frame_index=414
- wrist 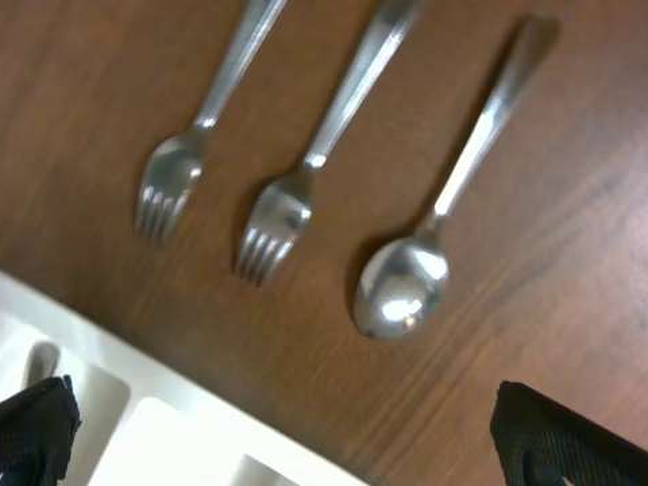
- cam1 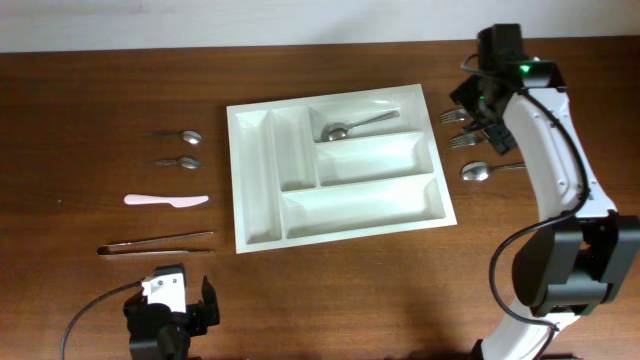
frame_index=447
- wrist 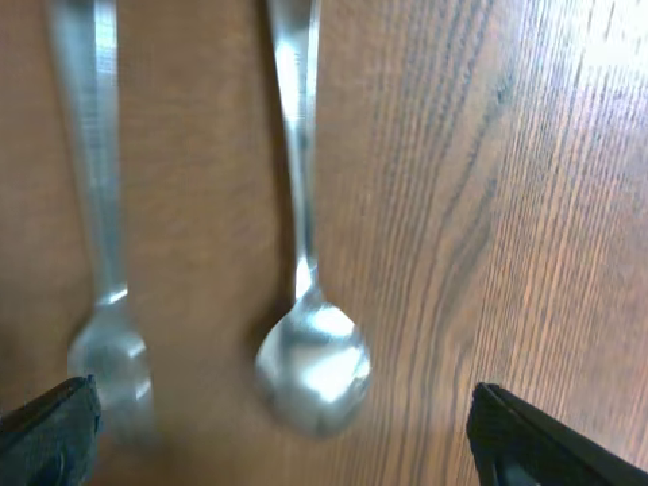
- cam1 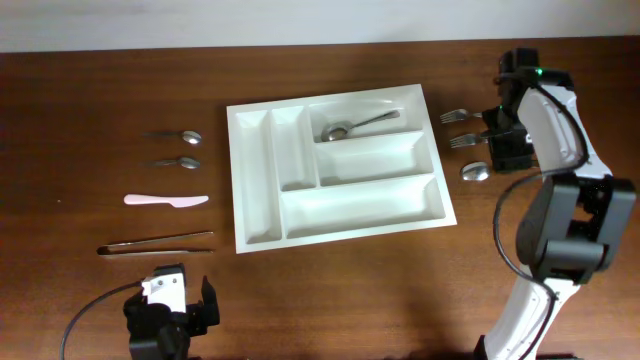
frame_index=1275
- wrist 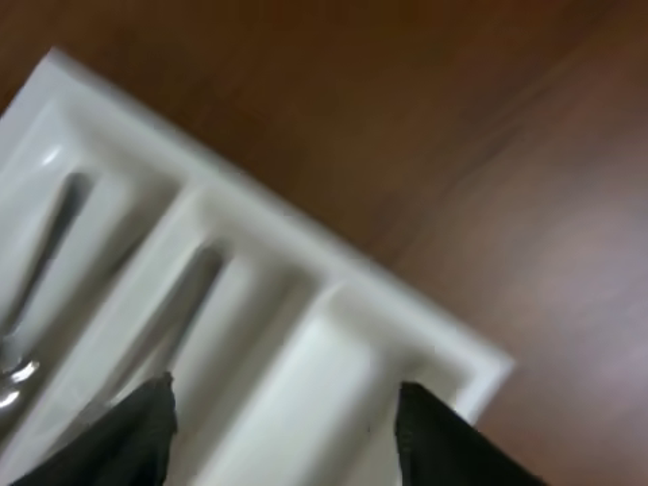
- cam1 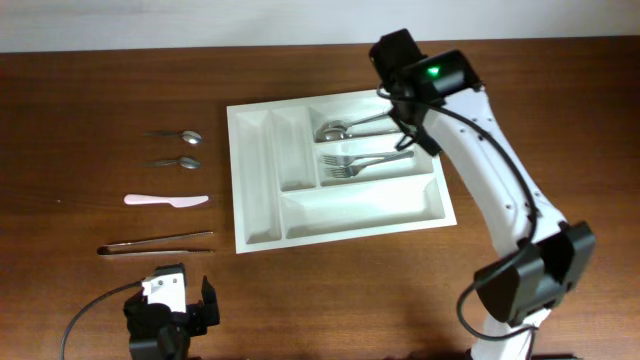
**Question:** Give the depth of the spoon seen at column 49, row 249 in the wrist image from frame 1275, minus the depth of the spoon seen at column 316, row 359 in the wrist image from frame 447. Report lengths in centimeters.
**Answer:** 11.4 centimetres.

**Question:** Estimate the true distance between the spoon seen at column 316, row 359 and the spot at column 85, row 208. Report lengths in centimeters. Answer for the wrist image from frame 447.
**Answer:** 10.4 centimetres.

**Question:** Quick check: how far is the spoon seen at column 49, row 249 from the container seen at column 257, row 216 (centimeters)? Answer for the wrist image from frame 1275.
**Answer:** 15.3 centimetres.

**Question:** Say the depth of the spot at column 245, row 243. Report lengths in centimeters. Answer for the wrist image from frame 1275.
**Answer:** 29.8 centimetres.

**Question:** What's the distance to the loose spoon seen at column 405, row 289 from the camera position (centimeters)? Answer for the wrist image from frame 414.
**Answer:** 24.4 centimetres.

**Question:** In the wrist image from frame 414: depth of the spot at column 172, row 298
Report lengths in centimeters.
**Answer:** 25.5 centimetres.

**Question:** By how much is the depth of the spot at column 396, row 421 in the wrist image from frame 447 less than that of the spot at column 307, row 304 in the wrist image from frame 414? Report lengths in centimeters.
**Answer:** 7.3 centimetres.

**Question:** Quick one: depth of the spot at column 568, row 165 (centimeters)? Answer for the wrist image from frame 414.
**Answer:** 23.7 centimetres.

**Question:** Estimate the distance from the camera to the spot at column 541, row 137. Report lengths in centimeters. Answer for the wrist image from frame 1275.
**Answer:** 32.2 centimetres.

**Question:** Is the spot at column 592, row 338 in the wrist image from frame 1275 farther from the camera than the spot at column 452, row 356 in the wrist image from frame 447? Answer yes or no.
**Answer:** Yes.

